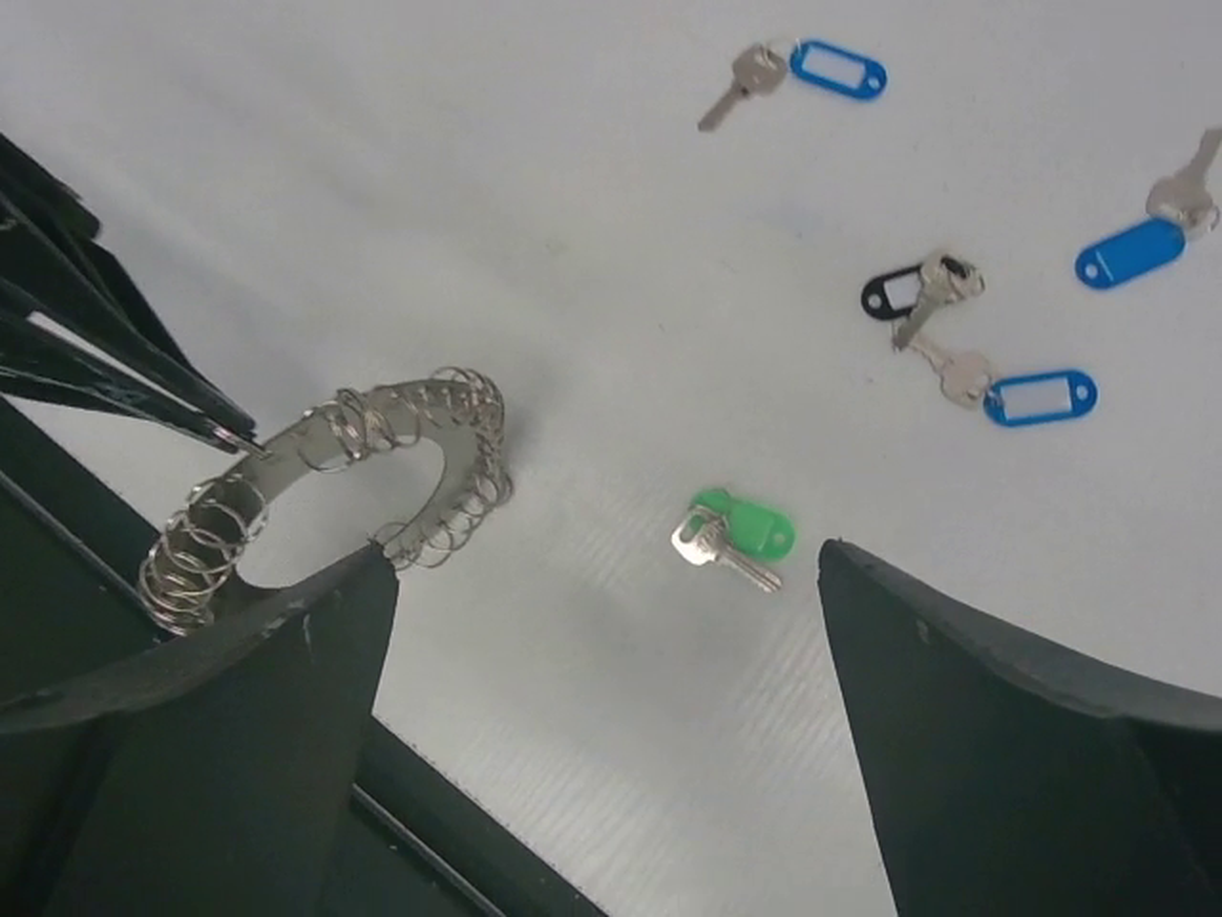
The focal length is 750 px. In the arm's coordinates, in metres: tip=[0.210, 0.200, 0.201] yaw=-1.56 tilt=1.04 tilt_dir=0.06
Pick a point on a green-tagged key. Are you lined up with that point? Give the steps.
Green-tagged key: pixel (760, 533)
Where the gripper would land, going straight down: (653, 574)
Gap right in the image ≈ 0.049 m
Gap up in the image ≈ 0.017 m
Image right, in the arm's axes = (cos(yaw), sin(yaw)) = (cos(-1.56), sin(-1.56)) = (0.011, -1.000)
Image up, in the arm's axes = (-sin(yaw), cos(yaw)) = (1.000, 0.011)
Move = gap right × image right + gap up × image up = 0.049 × (0.011, -1.000) + 0.017 × (1.000, 0.011) = (0.018, -0.049) m
Target = tip + move = (0.210, 0.200) + (0.018, -0.049) = (0.228, 0.151) m
Distance to move = √(0.018² + (-0.049)²) = 0.052 m
Lined up (within 0.02 m)? 0.052 ≥ 0.02, so no
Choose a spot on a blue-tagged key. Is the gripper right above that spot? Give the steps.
Blue-tagged key: pixel (821, 65)
Where the gripper would land, going straight down: (653, 574)
Gap right in the image ≈ 0.088 m
Gap up in the image ≈ 0.245 m
Image right, in the arm's axes = (cos(yaw), sin(yaw)) = (cos(-1.56), sin(-1.56)) = (0.011, -1.000)
Image up, in the arm's axes = (-sin(yaw), cos(yaw)) = (1.000, 0.011)
Move = gap right × image right + gap up × image up = 0.088 × (0.011, -1.000) + 0.245 × (1.000, 0.011) = (0.246, -0.085) m
Target = tip + move = (0.210, 0.200) + (0.246, -0.085) = (0.456, 0.115) m
Distance to move = √(0.246² + (-0.085)²) = 0.260 m
Lined up (within 0.02 m)? 0.260 ≥ 0.02, so no
